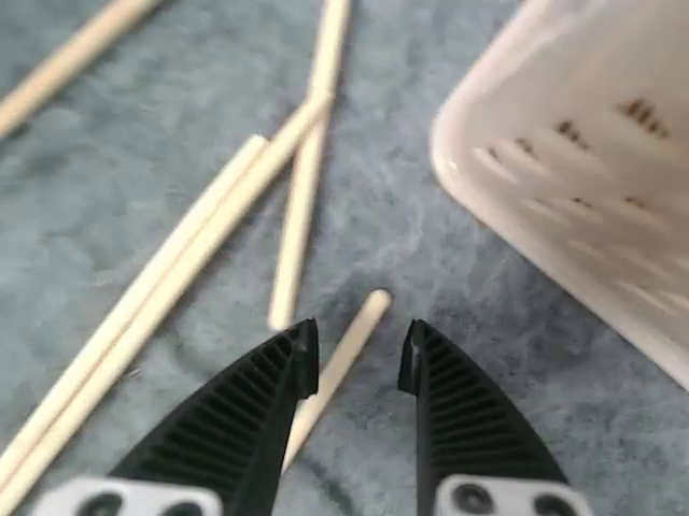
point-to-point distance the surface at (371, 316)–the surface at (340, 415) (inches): 1.3
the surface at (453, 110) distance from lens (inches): 5.7
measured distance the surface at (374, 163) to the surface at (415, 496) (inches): 4.0
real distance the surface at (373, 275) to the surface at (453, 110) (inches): 2.2
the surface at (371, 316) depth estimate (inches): 5.5
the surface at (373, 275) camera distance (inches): 5.8
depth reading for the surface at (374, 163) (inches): 5.7
